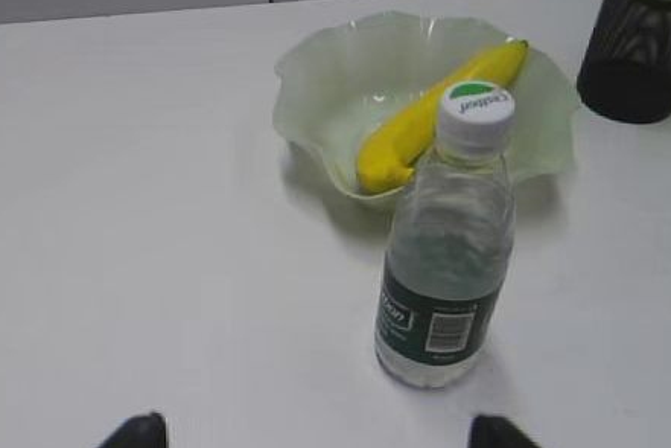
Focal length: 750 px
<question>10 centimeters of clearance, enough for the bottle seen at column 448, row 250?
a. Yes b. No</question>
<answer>a</answer>
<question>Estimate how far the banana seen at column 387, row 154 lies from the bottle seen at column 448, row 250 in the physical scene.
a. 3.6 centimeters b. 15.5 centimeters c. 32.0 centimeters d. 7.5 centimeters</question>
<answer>b</answer>
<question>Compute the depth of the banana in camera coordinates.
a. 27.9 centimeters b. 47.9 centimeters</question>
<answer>b</answer>
